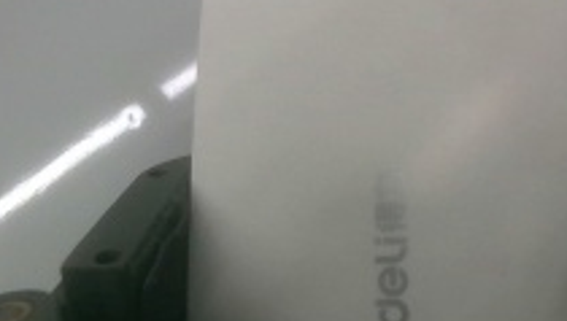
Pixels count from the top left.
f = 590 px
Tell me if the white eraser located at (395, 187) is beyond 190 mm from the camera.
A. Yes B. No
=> B
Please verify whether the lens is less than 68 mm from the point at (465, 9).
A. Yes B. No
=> B
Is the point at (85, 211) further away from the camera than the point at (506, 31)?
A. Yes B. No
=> A
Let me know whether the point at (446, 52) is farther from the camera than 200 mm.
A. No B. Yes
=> A
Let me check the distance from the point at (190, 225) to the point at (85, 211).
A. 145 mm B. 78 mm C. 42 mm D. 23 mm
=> B
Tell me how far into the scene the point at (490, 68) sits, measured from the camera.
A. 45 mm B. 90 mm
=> B
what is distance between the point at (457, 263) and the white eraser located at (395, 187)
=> 14 mm.
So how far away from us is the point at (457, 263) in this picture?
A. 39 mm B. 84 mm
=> B
